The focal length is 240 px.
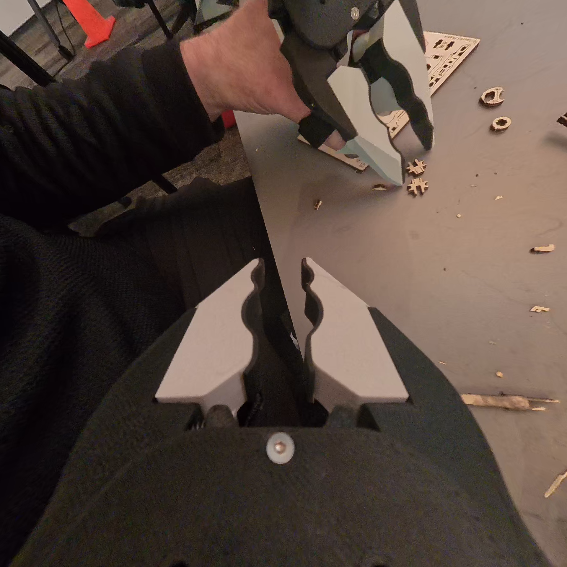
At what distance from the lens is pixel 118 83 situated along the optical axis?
0.197m

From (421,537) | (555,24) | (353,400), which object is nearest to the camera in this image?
(421,537)

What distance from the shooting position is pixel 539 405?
141mm

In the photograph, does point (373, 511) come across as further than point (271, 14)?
No

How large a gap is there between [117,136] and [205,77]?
99mm

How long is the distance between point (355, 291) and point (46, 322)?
22.5cm

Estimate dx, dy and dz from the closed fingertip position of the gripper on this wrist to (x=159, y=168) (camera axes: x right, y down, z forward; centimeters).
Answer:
(-13.4, -11.0, 10.5)

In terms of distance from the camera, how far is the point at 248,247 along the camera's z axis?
262 millimetres

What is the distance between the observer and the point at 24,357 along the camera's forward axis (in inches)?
5.80

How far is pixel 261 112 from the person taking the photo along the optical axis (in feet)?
0.705

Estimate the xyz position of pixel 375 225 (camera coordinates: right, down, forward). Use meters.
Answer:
(0.081, -0.051, 0.208)

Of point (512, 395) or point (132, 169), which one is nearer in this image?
point (512, 395)

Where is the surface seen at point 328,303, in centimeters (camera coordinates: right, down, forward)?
(1.8, 0.8, 9.6)

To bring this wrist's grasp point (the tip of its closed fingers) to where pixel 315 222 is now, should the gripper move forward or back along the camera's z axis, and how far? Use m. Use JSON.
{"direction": "forward", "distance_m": 0.076}

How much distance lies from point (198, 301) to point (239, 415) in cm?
11.9

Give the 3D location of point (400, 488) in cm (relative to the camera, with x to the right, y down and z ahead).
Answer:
(2.2, 3.8, 4.4)

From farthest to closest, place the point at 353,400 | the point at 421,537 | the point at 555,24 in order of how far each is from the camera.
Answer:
the point at 555,24 → the point at 353,400 → the point at 421,537

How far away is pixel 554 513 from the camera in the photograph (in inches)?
5.03

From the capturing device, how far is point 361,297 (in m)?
0.194

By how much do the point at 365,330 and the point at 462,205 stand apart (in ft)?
0.574

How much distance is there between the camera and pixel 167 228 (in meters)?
0.304

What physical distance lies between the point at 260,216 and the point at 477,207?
201 millimetres

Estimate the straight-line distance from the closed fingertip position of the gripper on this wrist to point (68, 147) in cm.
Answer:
23.7

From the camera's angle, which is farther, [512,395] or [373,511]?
[512,395]

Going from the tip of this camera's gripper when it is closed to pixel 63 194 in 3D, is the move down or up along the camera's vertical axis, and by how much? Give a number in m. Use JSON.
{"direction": "up", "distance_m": 0.079}

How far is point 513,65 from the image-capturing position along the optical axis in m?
0.211

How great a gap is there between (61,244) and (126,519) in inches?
10.47
